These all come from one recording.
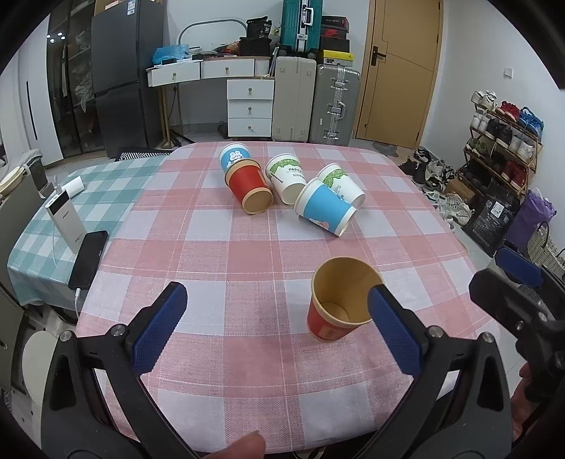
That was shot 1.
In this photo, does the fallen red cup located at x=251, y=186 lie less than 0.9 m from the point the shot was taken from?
yes
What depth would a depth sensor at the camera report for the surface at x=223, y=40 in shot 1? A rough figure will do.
The surface at x=223, y=40 in shot 1 sits about 1.5 m away.
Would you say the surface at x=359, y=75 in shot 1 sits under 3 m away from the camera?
yes
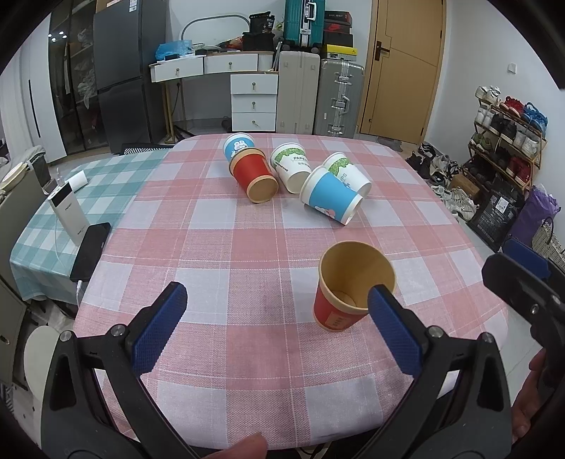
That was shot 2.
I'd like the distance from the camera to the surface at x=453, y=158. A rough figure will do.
The surface at x=453, y=158 sits about 2.1 m away.
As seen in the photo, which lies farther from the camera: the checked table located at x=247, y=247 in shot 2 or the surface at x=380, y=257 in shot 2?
The checked table located at x=247, y=247 in shot 2, I'd say.
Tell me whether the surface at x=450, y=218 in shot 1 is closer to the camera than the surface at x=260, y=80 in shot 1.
yes
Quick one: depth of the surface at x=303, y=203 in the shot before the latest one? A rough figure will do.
Its depth is about 0.3 m.
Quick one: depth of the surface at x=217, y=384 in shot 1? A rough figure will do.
I'd estimate 0.2 m.
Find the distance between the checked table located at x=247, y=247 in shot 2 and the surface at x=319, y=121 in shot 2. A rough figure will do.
approx 1.7 m
